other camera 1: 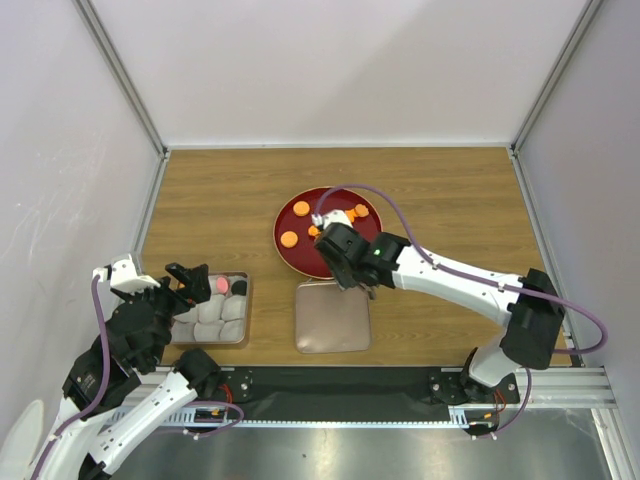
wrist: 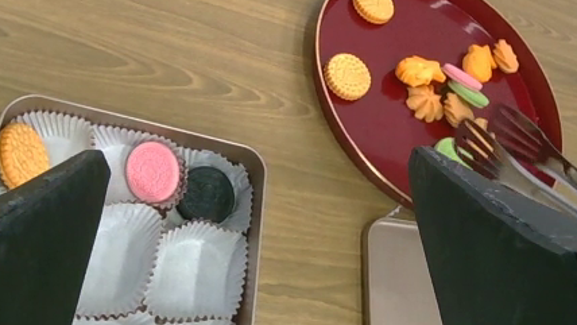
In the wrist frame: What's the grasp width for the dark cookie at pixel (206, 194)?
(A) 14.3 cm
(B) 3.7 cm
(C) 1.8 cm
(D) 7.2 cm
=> (B)
